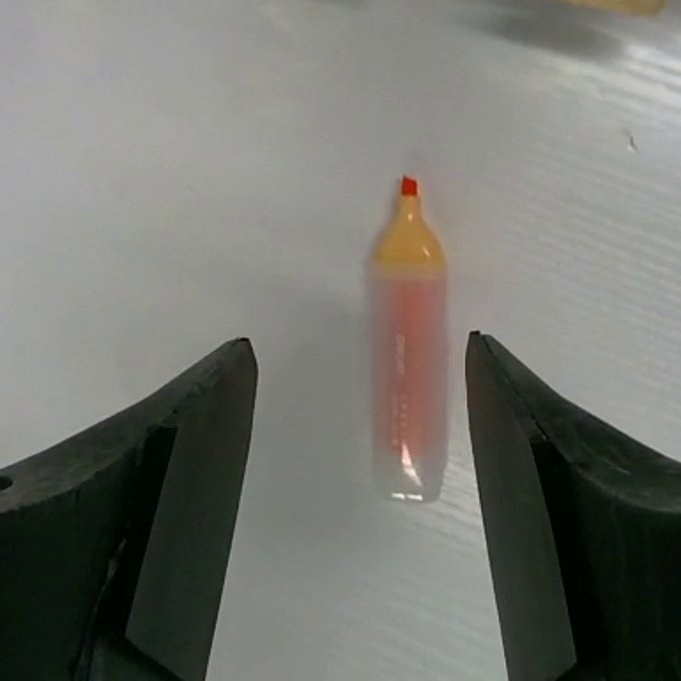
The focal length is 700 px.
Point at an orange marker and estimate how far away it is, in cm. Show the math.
Pixel: (409, 266)
Opposite edges: (406, 177), (412, 499)
Apparent size = √((412 − 406)² + (499 − 177)²) = 322 px
Actual size ≈ 10.8 cm
Depth = focal length × actual size / apparent size = 700 × 10.8 / 322 = 23.5 cm
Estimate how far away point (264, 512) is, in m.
0.247
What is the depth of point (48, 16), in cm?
24.0
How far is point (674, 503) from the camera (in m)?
0.062
